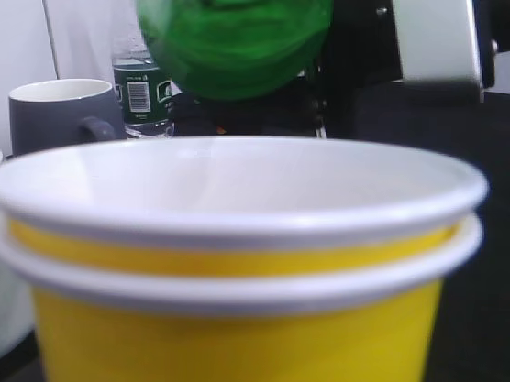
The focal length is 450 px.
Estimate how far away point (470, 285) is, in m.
0.247
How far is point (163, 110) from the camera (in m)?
0.437
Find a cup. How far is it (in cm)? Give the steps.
Position in the image: (58, 112)
Edge pixels: (10, 121), (119, 104)
Span in the image = √((119 − 10)² + (121 − 104)²) = 110 px
Actual span ≈ 7.5 cm
Distance from the camera = focal length × actual span ÷ span in the image = 450 × 7.5 ÷ 110 = 30.7 cm
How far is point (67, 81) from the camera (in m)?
0.352
